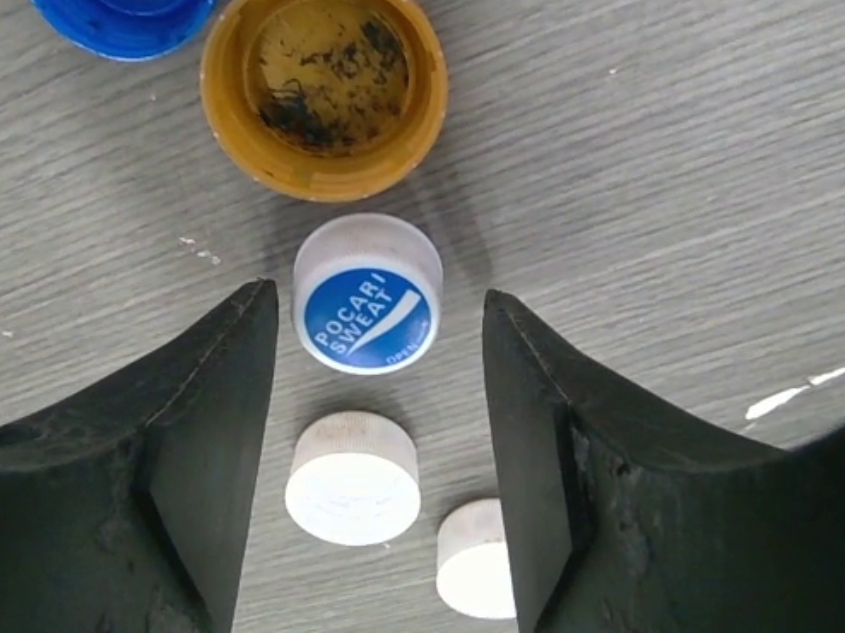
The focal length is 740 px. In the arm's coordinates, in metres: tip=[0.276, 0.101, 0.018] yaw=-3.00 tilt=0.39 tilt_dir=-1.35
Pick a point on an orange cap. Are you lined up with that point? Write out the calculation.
Orange cap: pixel (324, 64)
Going straight down, the gripper lands at: (375, 308)
Gap right in the picture ≈ -0.009 m
Gap up in the picture ≈ 0.049 m
Picture right, in the arm's axes = (cos(yaw), sin(yaw)) = (cos(-3.00), sin(-3.00)) = (-0.990, -0.141)
Picture up, in the arm's axes = (-sin(yaw), cos(yaw)) = (0.141, -0.990)
Move = gap right × picture right + gap up × picture up = -0.009 × (-0.990, -0.141) + 0.049 × (0.141, -0.990) = (0.016, -0.047) m
Target = tip + move = (0.276, 0.101) + (0.016, -0.047) = (0.292, 0.054) m
Length of the move = √(0.016² + (-0.047)²) = 0.050 m
Lined up (within 0.02 m)? 0.050 ≥ 0.02, so no
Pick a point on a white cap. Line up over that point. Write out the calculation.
White cap: pixel (353, 495)
Going straight down, the gripper lands at: (375, 308)
Gap right in the picture ≈ -0.006 m
Gap up in the picture ≈ -0.050 m
Picture right, in the arm's axes = (cos(yaw), sin(yaw)) = (cos(-3.00), sin(-3.00)) = (-0.990, -0.141)
Picture up, in the arm's axes = (-sin(yaw), cos(yaw)) = (0.141, -0.990)
Move = gap right × picture right + gap up × picture up = -0.006 × (-0.990, -0.141) + (-0.050) × (0.141, -0.990) = (-0.001, 0.050) m
Target = tip + move = (0.276, 0.101) + (-0.001, 0.050) = (0.275, 0.151) m
Length of the move = √((-0.001)² + 0.050²) = 0.050 m
Lined up already (within 0.02 m)? 0.050 ≥ 0.02, so no
